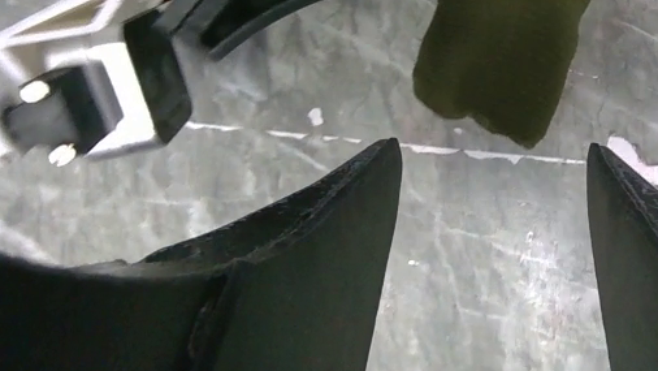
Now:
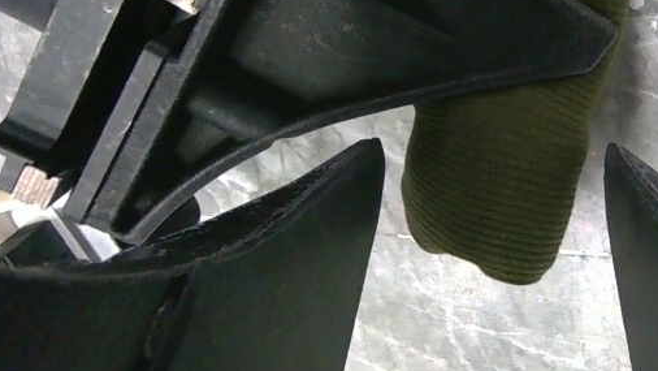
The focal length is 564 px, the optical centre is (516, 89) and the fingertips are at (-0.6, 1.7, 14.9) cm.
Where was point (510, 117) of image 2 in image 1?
[523, 5]
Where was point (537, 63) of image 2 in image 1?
out of view
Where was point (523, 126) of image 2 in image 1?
[531, 14]
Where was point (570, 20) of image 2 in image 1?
out of view
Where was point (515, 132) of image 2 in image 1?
[525, 17]
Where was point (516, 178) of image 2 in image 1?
[520, 56]
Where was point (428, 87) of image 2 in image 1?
out of view
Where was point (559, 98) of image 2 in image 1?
out of view
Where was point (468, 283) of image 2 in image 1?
[459, 189]
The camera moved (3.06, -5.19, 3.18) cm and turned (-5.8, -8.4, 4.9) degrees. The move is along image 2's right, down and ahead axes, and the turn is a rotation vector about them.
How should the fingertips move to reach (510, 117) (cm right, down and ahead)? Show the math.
In image 1: (523, 5)
Lens distortion: small
Without the rotation = (523, 5) rotated by (5.8, 8.4, -4.9) degrees = (597, -60)
Shift in y = -60 - 117 = -177 px
Pixels from centre = -60 - 89 = -149 px
Depth = (focal length · move down - pixels from centre · move ahead) / shift = (564 · (-5.19) - (-149) · 3.18) / (-177) = (-2927.16 - (-473.82)) / (-177) = -2453.34 / (-177) = 13.9 cm
Right of the camera = (x - centre x) · depth / focal length = (510 - 516) · 13.9 / 564 = -0.1 cm
Down from the camera = (y - centre y) · depth / focal length = (117 - 89) · 13.9 / 564 = 0.7 cm
Offset = (right, down, depth) - fingertips = (-0.1, 0.7, 13.9) - (-0.6, 1.7, 14.9) = (0.5, -1.0, -1.0) cm
Would the fingertips close on that exact spot? maybe
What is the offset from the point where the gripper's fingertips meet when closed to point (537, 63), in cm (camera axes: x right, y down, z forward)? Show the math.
In image 1: out of view, so can't triangulate
Depth by eye ≈ 13.3 cm
Right of the camera = (x - centre x) · depth / focal length = (537 - 516) · 13.3 / 564 = 0.5 cm
Down from the camera = (y - centre y) · depth / focal length = (63 - 89) · 13.3 / 564 = -0.6 cm
Offset = (right, down, depth) - fingertips = (0.5, -0.6, 13.3) - (-0.6, 1.7, 14.9) = (1.1, -2.3, -1.6) cm
Would the fingertips close on that exact spot? no
